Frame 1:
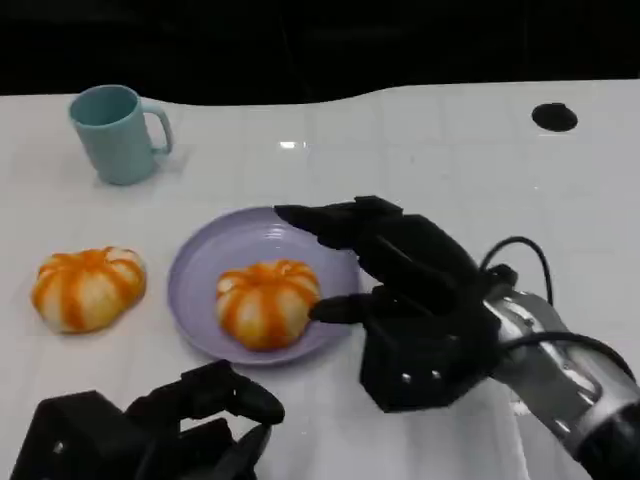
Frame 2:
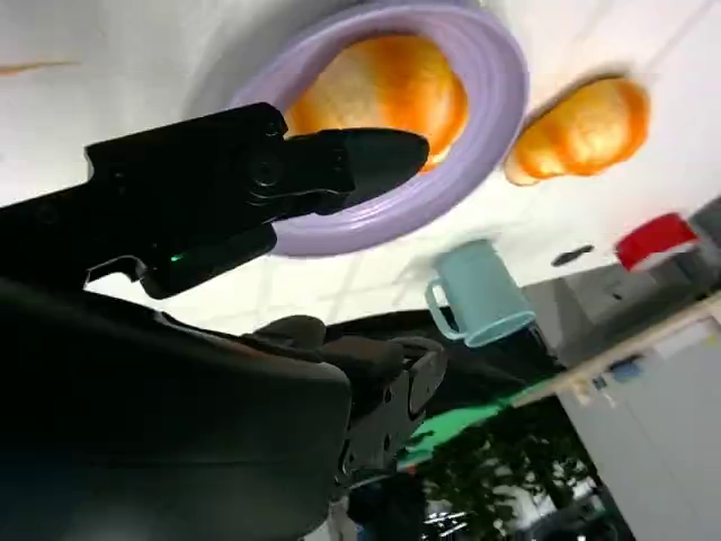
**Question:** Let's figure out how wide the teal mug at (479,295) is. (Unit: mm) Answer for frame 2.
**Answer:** About 91 mm.

